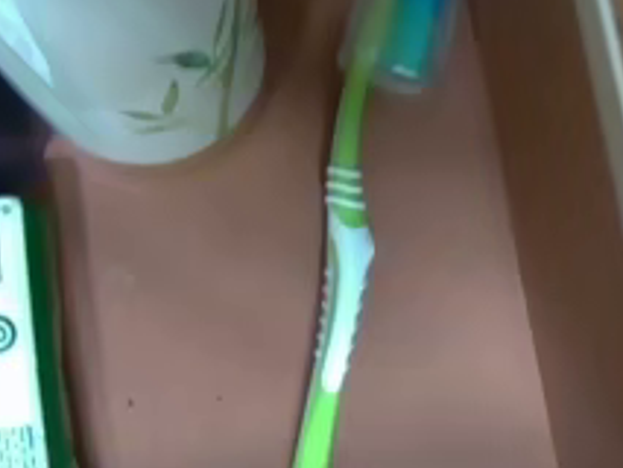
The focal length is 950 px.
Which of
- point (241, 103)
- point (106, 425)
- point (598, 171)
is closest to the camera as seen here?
point (598, 171)

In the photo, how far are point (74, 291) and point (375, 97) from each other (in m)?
0.08

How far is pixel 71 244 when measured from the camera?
23.0cm

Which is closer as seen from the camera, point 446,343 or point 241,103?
point 241,103

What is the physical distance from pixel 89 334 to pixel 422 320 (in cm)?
7.6

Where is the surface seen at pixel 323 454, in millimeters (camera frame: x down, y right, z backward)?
(50, 4, -222)

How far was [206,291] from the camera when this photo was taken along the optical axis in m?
0.23

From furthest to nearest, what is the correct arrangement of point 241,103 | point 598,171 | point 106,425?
point 106,425 > point 241,103 > point 598,171

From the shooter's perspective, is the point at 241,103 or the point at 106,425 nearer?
the point at 241,103

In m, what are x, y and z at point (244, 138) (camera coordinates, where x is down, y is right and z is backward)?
(-0.023, -0.015, -0.233)

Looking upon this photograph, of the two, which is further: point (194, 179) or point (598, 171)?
point (194, 179)

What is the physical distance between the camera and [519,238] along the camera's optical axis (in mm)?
226

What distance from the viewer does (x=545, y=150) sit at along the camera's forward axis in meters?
0.19

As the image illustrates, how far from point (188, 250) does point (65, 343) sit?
0.111 feet

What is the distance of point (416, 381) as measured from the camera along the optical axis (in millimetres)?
225

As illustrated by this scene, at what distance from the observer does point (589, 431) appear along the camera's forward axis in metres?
0.19

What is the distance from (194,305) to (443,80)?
8.1cm

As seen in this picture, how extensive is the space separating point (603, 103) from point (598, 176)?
0.046ft

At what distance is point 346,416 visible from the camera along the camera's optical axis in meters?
0.23

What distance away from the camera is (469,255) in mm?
229

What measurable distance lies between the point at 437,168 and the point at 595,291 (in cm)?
7.3

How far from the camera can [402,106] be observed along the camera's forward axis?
23.4cm

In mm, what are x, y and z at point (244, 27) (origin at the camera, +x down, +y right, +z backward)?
(-36, -11, -169)
